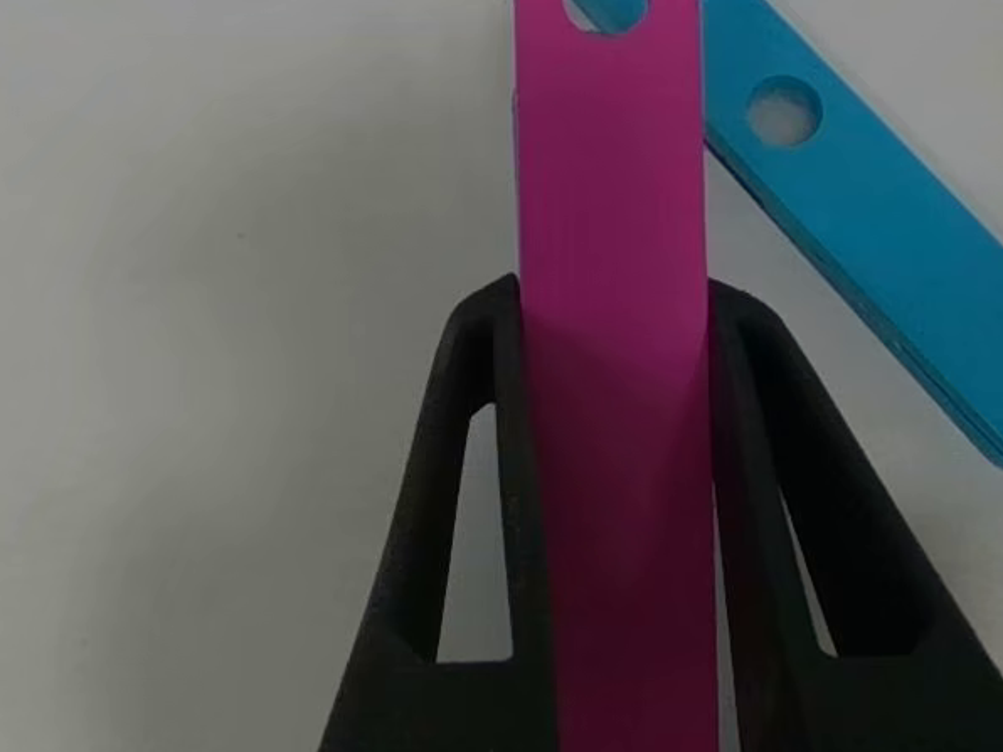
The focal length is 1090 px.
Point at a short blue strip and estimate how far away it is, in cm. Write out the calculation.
Position in the image: (899, 251)
Endpoints: (745, 190), (852, 88)
Apparent size = √((852 - 745)² + (190 - 88)²) = 148 px
Real size ≈ 2.0 cm
Depth = focal length · real size / apparent size = 1090 · 2.0 / 148 = 14.7 cm
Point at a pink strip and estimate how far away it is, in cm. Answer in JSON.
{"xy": [611, 270], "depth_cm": 11.5}
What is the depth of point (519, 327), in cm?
11.5
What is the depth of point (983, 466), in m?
0.14
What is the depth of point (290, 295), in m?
0.14
